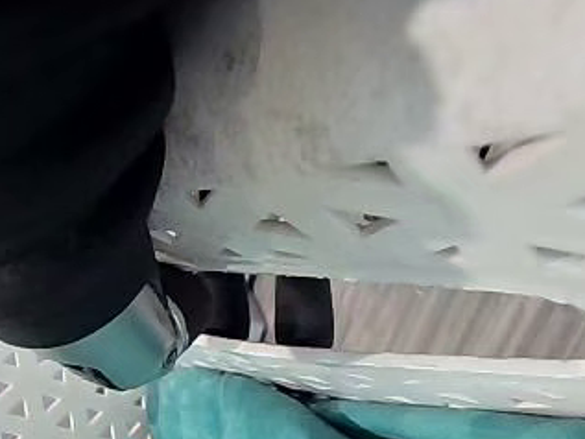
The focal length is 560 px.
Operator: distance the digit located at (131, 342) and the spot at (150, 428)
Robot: about 0.114 m
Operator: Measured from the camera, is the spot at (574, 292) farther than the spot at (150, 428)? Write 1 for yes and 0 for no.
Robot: 0
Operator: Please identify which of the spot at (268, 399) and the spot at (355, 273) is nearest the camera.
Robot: the spot at (355, 273)
